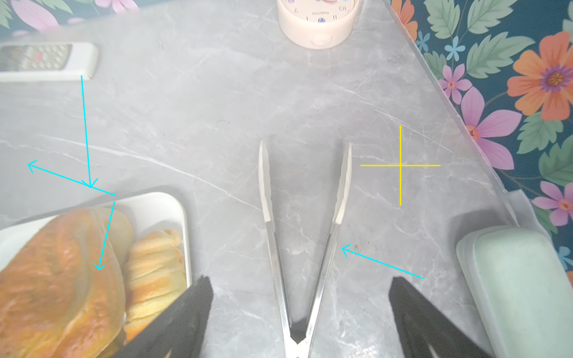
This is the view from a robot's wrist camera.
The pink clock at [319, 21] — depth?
29.2 centimetres
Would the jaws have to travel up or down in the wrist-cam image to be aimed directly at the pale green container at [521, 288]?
Down
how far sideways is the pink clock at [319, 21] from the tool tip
Right 3.3 centimetres
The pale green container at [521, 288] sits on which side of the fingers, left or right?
Right
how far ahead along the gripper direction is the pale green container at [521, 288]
5.6 centimetres
